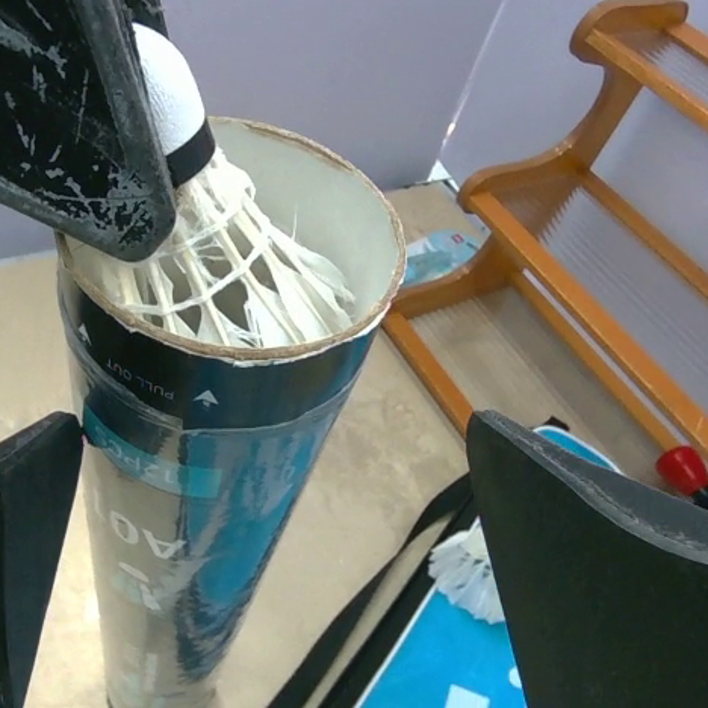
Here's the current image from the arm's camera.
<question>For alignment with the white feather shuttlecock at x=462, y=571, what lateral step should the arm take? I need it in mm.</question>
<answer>right: 127 millimetres</answer>
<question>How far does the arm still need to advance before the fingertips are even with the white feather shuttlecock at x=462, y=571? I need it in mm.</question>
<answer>84 millimetres</answer>
